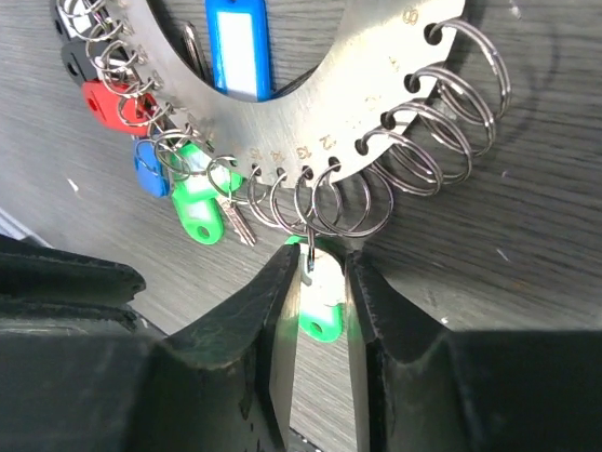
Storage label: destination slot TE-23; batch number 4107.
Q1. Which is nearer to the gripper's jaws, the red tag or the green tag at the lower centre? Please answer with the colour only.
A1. Green

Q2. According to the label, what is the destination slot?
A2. The destination slot is TE-23.

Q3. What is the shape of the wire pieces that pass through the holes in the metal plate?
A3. They are circular rings.

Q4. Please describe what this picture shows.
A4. The picture shows a black two-fingered gripper positioned over a curved metal plate with many rings and several coloured plastic tags, all resting on a grey wood-grain surface.

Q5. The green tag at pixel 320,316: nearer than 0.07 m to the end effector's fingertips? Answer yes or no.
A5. Yes.

